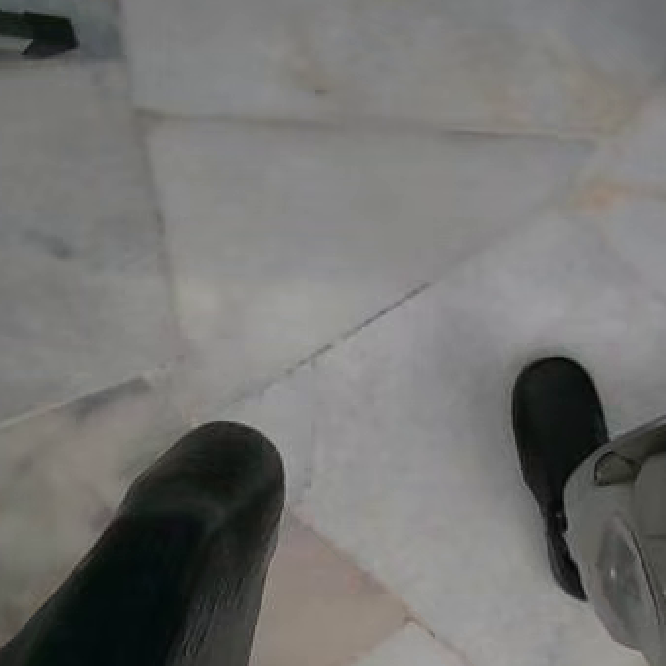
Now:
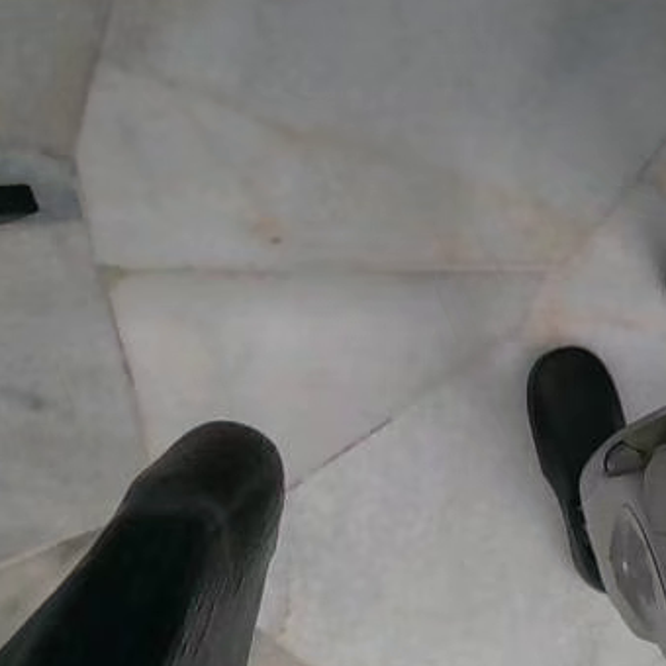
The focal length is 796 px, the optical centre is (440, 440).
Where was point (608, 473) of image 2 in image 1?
moved
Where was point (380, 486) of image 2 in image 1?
[413, 354]
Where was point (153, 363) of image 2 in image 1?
[186, 214]
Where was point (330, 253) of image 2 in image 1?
[375, 109]
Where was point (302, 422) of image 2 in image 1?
[336, 283]
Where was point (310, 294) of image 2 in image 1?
[352, 151]
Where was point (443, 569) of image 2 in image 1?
[472, 443]
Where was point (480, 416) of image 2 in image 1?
[520, 286]
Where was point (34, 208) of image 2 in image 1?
[73, 44]
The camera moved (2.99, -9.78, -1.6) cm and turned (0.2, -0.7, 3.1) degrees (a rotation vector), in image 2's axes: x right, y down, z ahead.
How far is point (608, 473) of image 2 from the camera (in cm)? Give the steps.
In image 1: it moved, so can't triangulate
Estimated depth ≈ 39.1 cm
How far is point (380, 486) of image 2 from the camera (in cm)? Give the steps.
In image 1: (413, 354)
Lens distortion: small
With the camera's turn undone = (413, 354) rotated by (-0.2, 0.7, -3.1) degrees = (418, 358)
Disparity in y = 358 - 486 = -128 px
Pixels from centre = 358 - 440 = -82 px
Depth = (focal length × move down - pixels from centre × move ahead) / disparity = (796 × (-9.78) - (-82) × (-1.6)) / (-128) = (-7784.88 - 131.2) / (-128) = -7916.08 / (-128) = 61.8 cm
